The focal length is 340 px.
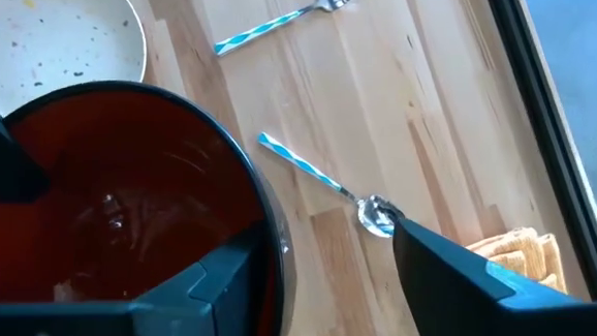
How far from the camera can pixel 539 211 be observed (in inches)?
14.64

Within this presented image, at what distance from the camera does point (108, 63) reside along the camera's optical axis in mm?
367

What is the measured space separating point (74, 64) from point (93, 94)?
32.1 centimetres

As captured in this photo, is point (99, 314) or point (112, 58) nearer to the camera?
point (99, 314)

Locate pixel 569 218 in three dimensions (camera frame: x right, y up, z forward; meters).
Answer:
(0.306, -0.057, 0.369)

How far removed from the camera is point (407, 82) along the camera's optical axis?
381 mm

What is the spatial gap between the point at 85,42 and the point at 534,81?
1.640 ft

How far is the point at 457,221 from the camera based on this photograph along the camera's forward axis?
0.37 meters

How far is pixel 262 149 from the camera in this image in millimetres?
365

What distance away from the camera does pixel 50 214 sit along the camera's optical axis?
5.27 inches

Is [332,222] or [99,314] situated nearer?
[99,314]

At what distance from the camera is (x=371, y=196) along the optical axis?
1.195 feet

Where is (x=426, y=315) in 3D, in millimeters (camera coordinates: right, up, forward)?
(32, -37, 83)

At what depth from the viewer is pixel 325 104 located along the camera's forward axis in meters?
0.37

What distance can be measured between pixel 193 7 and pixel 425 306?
1.291 feet

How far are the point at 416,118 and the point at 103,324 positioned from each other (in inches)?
15.02

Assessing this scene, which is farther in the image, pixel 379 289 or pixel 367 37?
pixel 367 37
